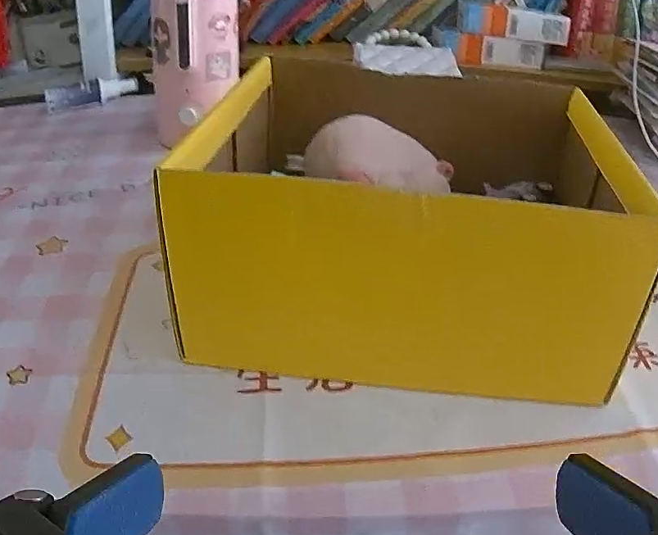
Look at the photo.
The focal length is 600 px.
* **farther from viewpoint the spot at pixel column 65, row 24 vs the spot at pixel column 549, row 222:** The spot at pixel column 65, row 24
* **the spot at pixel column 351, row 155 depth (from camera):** 402 millimeters
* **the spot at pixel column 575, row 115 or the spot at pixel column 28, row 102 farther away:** The spot at pixel column 28, row 102
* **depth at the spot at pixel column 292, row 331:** 311 millimeters
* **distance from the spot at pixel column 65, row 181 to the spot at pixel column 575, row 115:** 442 millimeters
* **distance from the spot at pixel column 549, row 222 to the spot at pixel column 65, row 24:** 846 millimeters
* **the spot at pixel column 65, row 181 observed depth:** 533 millimeters
